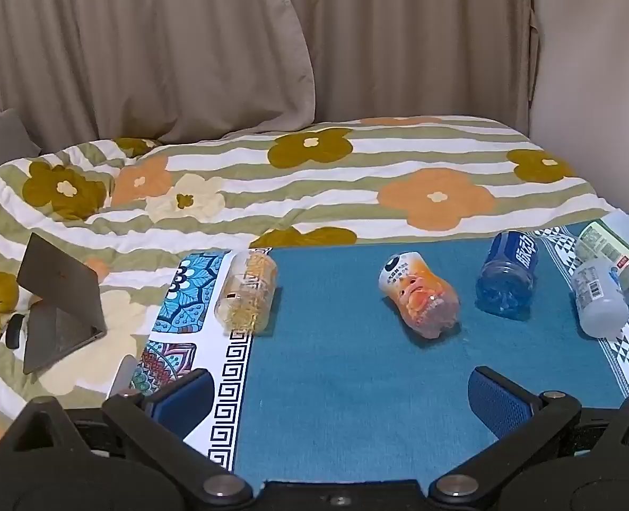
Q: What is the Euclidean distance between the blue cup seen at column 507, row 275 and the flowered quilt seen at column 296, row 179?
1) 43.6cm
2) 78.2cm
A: 2
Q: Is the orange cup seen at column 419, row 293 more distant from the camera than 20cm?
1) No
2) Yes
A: 2
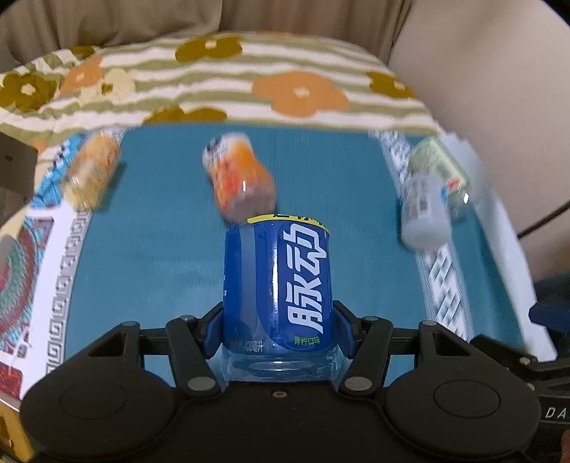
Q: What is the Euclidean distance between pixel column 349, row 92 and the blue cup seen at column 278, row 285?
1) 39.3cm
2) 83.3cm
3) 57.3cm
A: 2
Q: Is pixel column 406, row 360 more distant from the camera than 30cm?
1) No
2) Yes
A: 1
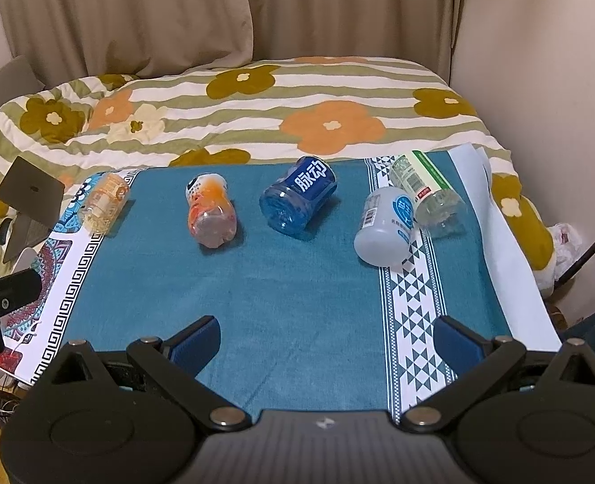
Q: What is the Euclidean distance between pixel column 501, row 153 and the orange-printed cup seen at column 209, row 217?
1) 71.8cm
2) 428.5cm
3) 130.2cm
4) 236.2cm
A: 1
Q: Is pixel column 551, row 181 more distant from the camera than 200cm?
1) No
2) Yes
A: 1
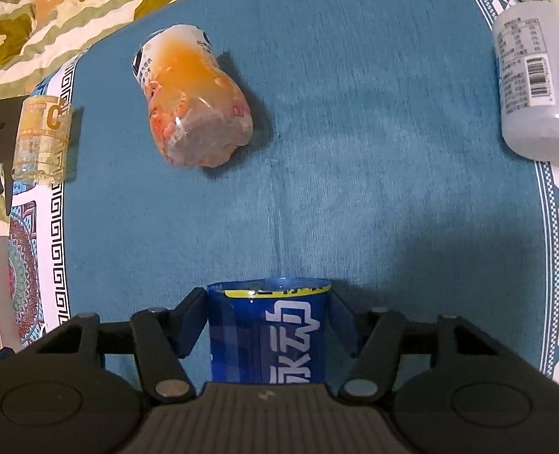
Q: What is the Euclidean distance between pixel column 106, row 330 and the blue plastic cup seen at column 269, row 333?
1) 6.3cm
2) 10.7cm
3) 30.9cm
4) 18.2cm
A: 1
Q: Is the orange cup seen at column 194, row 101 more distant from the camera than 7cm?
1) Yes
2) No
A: 1
